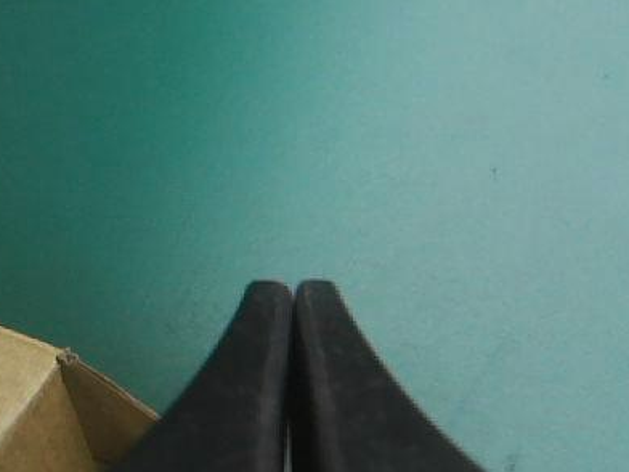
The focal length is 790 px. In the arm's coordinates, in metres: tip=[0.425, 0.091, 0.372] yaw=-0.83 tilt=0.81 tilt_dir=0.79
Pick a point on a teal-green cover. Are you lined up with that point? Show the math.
Teal-green cover: pixel (125, 53)
Spot straight below the gripper: (308, 456)
Error right in the image ≈ -0.112 m
Error up in the image ≈ 0.223 m
Image right, in the arm's axes = (cos(yaw), sin(yaw)) = (cos(-0.83), sin(-0.83)) = (0.675, -0.738)
Image up, in the arm's axes = (-sin(yaw), cos(yaw)) = (0.738, 0.675)
Move = error right × image right + error up × image up = -0.112 × (0.675, -0.738) + 0.223 × (0.738, 0.675) = (0.089, 0.233) m
Target = tip + move = (0.425, 0.091) + (0.089, 0.233) = (0.514, 0.324) m
Distance to move = √(0.089² + 0.233²) = 0.249 m
Lined up (within 0.02 m)? 0.249 ≥ 0.02, so no
